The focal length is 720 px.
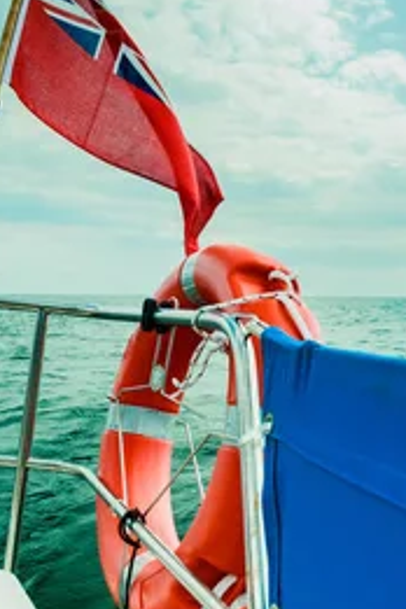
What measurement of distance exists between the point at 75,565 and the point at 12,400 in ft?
16.4

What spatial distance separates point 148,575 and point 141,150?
5.73ft

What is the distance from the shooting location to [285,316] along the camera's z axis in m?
2.16

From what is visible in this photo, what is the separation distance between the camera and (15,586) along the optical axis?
1.75 m

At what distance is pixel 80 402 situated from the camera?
315 inches

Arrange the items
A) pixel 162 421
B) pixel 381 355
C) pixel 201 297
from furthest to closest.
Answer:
pixel 162 421
pixel 201 297
pixel 381 355

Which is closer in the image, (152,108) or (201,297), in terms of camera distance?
(201,297)

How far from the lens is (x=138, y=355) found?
9.29 ft

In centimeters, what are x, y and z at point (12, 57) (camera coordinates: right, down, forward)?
(-73, -96, 289)

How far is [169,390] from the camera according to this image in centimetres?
296

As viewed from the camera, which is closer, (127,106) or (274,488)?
(274,488)

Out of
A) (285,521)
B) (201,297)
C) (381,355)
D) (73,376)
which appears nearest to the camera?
(381,355)

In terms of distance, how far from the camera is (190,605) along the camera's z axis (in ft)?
7.17

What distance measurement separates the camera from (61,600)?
3206 mm

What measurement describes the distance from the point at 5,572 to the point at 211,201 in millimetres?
2123

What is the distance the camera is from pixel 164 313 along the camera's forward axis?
1.66 meters

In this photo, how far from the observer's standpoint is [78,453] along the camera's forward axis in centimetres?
553

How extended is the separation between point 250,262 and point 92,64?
132cm

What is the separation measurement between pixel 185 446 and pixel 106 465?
10.0 feet

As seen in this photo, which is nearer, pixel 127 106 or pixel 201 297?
pixel 201 297

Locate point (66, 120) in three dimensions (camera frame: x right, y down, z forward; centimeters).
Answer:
(-57, -77, 310)

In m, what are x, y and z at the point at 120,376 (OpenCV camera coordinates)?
(-0.32, 0.28, 2.88)

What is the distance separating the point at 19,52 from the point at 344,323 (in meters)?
25.1
